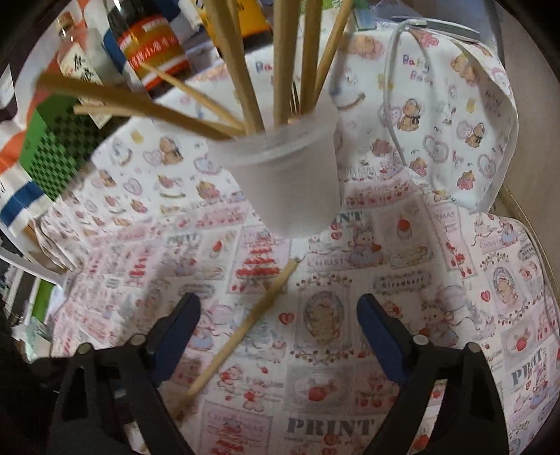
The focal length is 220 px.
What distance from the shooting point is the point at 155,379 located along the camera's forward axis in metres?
0.062

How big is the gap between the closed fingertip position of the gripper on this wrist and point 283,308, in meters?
0.027

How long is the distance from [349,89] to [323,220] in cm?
12.1

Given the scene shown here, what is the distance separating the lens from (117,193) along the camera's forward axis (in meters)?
0.257

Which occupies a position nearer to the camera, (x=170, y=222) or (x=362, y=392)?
(x=362, y=392)

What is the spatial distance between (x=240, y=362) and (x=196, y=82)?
23.7 centimetres

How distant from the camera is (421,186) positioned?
0.163 meters

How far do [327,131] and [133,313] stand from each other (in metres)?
0.259

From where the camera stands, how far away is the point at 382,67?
126mm

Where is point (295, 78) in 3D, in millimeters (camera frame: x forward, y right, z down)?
(144, 14, -133)

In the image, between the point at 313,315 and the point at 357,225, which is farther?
the point at 357,225

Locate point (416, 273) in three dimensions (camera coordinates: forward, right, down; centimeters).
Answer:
(13.0, 9.9, 2.7)

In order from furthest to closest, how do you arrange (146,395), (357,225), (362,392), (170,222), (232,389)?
(170,222) > (357,225) > (232,389) > (362,392) > (146,395)

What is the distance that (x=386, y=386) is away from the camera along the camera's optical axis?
0.307 ft

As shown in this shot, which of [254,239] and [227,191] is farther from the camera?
[227,191]

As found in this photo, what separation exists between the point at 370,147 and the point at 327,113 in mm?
110

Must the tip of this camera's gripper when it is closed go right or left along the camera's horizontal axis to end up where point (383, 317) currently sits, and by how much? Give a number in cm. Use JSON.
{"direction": "right", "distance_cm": 4.6}

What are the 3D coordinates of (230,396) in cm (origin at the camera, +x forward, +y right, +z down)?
(11.7, -3.4, 11.3)

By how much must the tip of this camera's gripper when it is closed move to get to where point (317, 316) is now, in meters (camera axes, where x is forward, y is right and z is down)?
(0.009, 0.026, 0.019)

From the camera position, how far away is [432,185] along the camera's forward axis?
20.3 centimetres

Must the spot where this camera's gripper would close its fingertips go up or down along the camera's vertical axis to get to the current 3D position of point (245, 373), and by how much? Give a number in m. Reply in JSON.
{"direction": "down", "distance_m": 0.059}

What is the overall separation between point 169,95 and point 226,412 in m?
0.276

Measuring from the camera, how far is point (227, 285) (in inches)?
7.01

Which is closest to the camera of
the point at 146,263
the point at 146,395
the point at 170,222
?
the point at 146,395

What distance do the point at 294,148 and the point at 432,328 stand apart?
5.58 inches

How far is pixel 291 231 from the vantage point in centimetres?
18.1

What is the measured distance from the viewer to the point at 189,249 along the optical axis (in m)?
0.224
